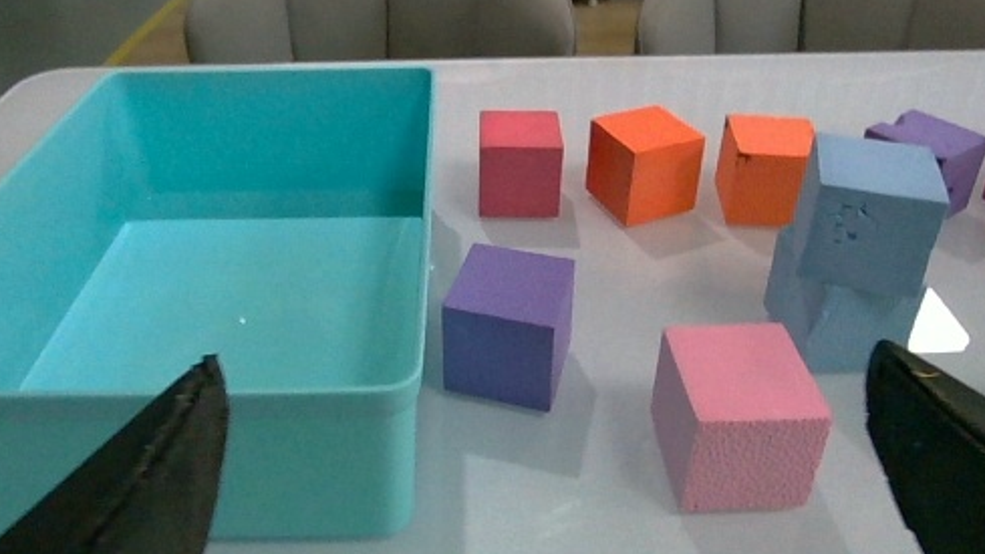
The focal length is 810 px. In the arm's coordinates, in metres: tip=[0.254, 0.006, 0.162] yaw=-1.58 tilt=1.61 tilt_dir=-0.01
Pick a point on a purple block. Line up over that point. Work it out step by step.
Purple block: at (506, 309)
Where the gripper would land: below the image
Offset right in the image ≈ 0.025 m
Offset up in the image ≈ 0.249 m
Image right, in the arm's axes = (cos(yaw), sin(yaw)) = (cos(-1.58), sin(-1.58)) = (-0.009, -1.000)
Image up, in the arm's axes = (-sin(yaw), cos(yaw)) = (1.000, -0.009)
Move = offset right × image right + offset up × image up = 0.025 × (-0.009, -1.000) + 0.249 × (1.000, -0.009) = (0.249, -0.027) m
Goal = tip + move = (0.254, 0.006) + (0.249, -0.027) = (0.503, -0.021) m
Distance to move = √(0.249² + (-0.027)²) = 0.250 m
Lined up to begin with (within 0.02 m)? 0.250 ≥ 0.02, so no
